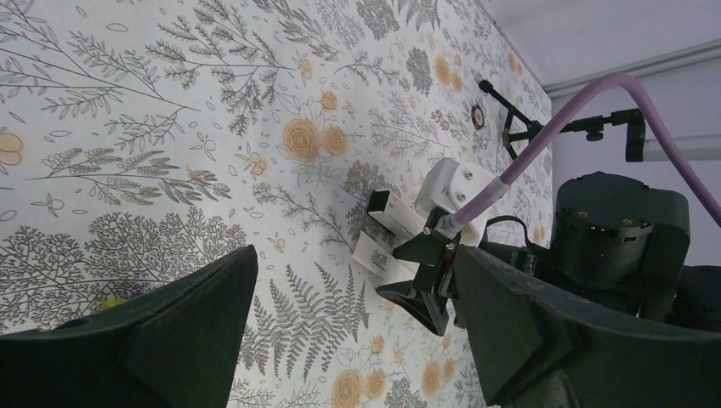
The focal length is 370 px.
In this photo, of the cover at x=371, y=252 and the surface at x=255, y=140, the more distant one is the cover at x=371, y=252.
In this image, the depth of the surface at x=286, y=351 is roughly 29.9 cm.
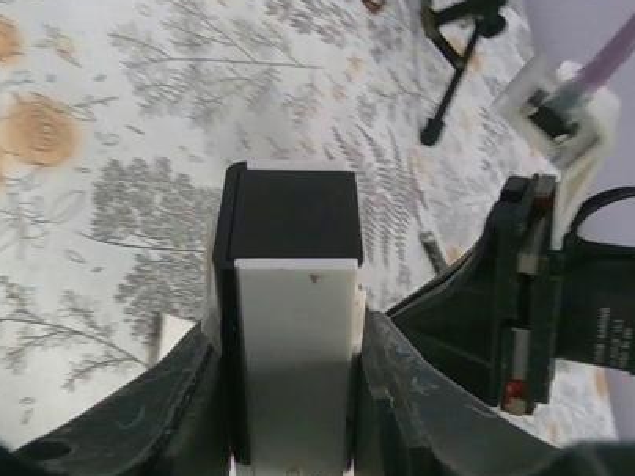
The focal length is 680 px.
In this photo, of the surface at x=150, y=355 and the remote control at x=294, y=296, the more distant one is the surface at x=150, y=355.
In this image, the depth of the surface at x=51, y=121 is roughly 27.1 cm.
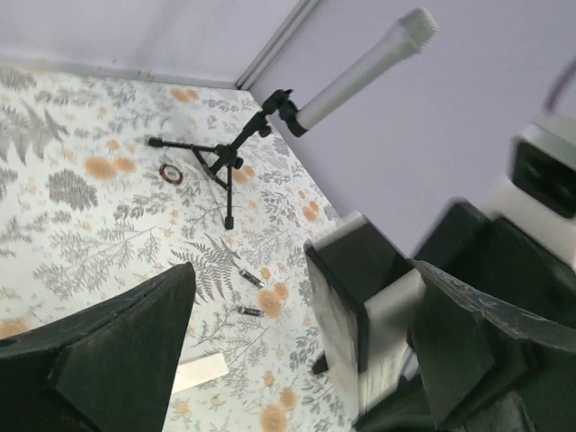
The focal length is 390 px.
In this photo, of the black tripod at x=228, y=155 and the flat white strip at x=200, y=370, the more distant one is the black tripod.
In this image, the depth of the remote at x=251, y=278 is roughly 61.1 cm.
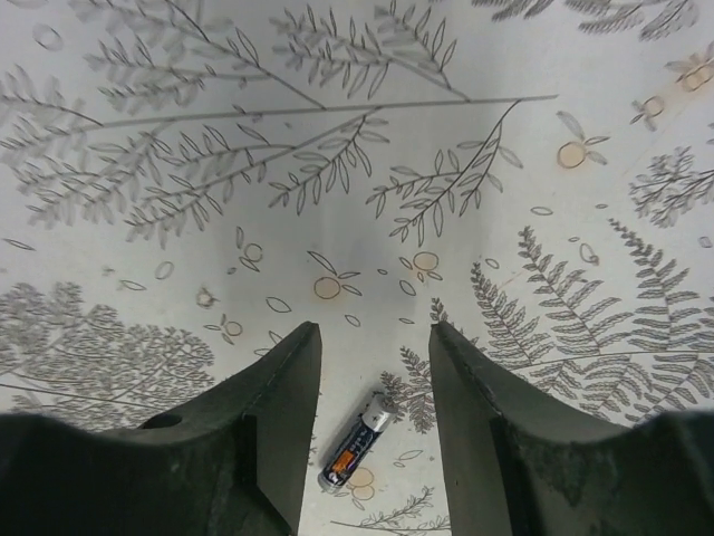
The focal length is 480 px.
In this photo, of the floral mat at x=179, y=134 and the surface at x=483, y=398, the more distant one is the floral mat at x=179, y=134.
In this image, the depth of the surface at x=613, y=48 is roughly 13.7 cm.
